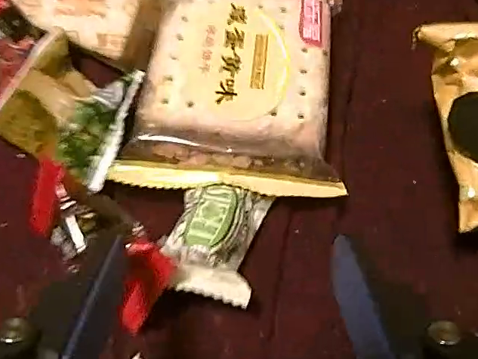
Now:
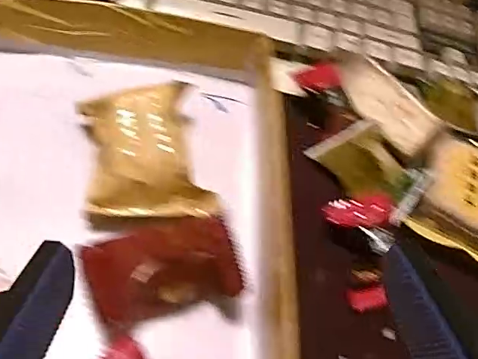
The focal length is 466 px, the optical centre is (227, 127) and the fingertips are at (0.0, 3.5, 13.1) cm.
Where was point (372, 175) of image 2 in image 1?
[48, 124]
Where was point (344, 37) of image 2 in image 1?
out of view
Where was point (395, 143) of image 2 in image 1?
[94, 48]
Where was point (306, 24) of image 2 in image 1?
out of view
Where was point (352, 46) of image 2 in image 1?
out of view
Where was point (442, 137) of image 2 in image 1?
[167, 2]
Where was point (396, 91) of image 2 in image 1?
out of view
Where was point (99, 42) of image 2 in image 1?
out of view
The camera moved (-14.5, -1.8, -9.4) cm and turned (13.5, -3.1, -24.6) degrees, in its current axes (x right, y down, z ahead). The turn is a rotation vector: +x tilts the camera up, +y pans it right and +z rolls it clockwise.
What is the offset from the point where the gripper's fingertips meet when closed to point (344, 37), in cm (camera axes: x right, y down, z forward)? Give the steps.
Same point in image 1: out of view, so can't triangulate
Depth ≈ 32.6 cm
Right of the camera ≈ 8.5 cm
Down from the camera ≈ -6.5 cm
Offset = (right, down, depth) - fingertips = (8.5, -6.5, 32.6) - (0.0, 3.5, 13.1) = (8.5, -10.0, 19.5) cm
Between the fingers? no
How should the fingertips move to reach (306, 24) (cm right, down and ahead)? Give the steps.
Same point in image 1: out of view, so can't triangulate
Depth ≈ 32.8 cm
Right of the camera ≈ 5.7 cm
Down from the camera ≈ -7.5 cm
Offset = (right, down, depth) - fingertips = (5.7, -7.5, 32.8) - (0.0, 3.5, 13.1) = (5.7, -11.0, 19.7) cm
Between the fingers? no
